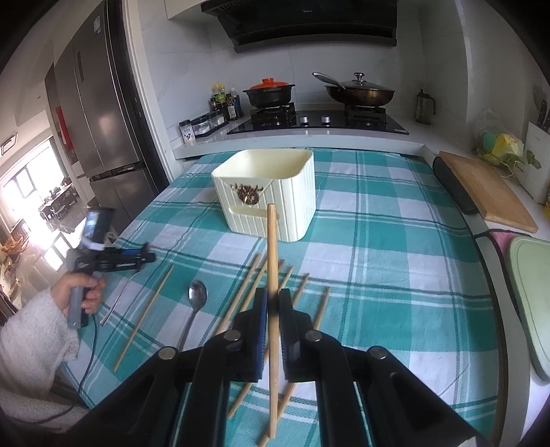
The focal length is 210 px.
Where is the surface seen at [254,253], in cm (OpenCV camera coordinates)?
(-3.0, 2.8, 37.3)

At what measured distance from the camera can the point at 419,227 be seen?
1.142ft

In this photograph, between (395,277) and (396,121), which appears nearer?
(395,277)

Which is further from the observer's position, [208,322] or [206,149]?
[206,149]

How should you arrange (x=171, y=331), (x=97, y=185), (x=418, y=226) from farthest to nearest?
(x=97, y=185), (x=418, y=226), (x=171, y=331)

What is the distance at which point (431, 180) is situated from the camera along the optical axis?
467 mm

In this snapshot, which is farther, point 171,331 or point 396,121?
point 396,121

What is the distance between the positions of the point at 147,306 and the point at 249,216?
9.80 inches

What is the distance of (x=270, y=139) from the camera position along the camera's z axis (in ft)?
2.36

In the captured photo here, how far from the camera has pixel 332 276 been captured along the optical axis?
0.31 metres

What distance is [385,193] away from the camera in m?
0.45

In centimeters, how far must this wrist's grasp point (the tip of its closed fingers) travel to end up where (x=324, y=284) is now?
19.3

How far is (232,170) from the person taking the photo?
402 millimetres

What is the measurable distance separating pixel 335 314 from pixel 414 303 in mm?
122

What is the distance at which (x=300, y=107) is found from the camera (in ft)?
3.55

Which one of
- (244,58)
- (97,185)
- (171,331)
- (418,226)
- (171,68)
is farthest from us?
(97,185)

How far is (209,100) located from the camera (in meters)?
1.04

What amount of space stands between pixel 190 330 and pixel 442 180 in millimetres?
668

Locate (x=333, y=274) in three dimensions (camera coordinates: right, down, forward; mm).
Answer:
(96, 57, 312)

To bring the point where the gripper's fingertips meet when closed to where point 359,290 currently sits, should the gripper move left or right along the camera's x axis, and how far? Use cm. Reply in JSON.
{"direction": "right", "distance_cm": 12.8}

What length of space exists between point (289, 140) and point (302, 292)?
59.0 centimetres

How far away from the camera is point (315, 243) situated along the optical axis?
0.37 m

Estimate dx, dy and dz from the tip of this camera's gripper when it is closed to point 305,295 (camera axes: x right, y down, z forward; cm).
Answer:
(4.8, 4.7, 16.5)

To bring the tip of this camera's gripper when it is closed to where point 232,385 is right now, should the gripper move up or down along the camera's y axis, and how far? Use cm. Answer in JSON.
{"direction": "down", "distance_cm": 14.4}

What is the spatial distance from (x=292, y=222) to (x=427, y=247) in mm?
257

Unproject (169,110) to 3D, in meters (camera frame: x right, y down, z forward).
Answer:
(-0.474, -0.592, 0.768)

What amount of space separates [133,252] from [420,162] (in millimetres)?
864
